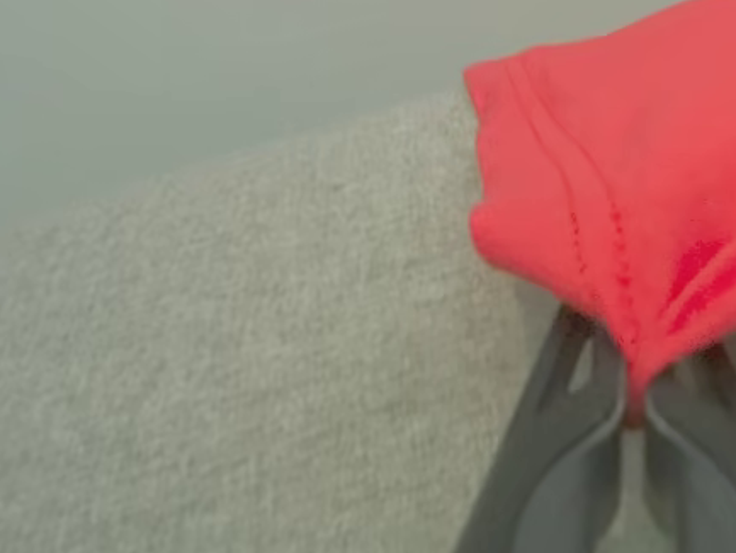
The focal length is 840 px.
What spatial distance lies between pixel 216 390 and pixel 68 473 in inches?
1.11

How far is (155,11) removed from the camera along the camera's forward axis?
0.482 m

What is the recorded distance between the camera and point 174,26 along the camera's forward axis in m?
0.487

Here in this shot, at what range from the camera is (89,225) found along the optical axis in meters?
0.230

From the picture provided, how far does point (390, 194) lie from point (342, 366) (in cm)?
5.0

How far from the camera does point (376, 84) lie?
20.16 inches

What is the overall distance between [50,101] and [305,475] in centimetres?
43.0

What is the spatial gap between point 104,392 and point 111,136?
386 mm

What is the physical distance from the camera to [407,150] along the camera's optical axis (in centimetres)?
20.4

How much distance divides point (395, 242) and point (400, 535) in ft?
0.224

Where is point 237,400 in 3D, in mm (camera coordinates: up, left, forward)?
(-22, 23, 165)

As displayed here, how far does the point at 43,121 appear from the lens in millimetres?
532

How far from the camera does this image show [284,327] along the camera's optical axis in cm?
17.5

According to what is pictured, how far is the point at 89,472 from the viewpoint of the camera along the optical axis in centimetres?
16.6

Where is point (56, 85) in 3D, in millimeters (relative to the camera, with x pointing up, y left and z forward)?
(107, 167, 515)

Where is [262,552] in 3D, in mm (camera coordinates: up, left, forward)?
(-43, 15, 140)

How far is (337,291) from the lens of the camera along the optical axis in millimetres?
177
